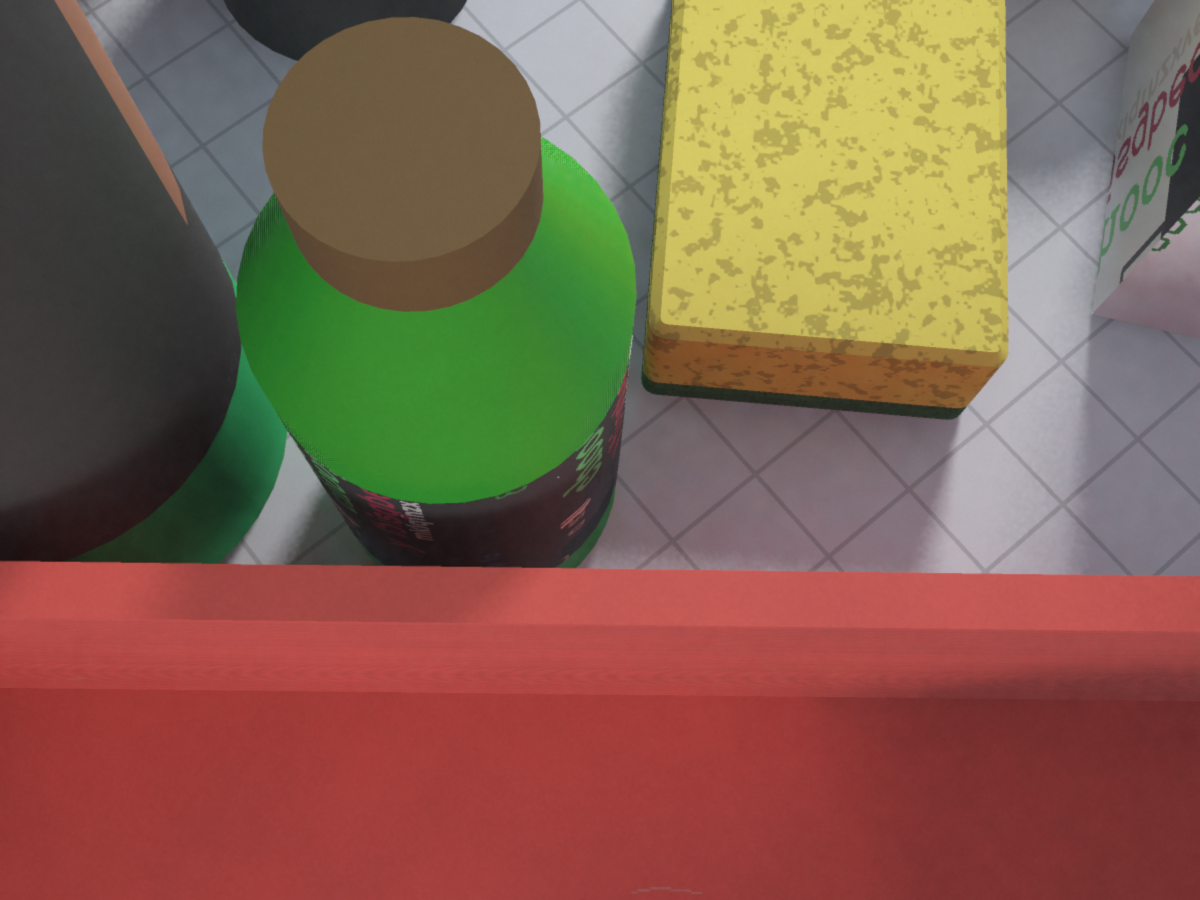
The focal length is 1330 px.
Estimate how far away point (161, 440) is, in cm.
20.6
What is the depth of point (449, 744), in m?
0.25
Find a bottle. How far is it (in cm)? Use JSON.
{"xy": [439, 302], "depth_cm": 15.0}
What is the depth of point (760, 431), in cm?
26.8
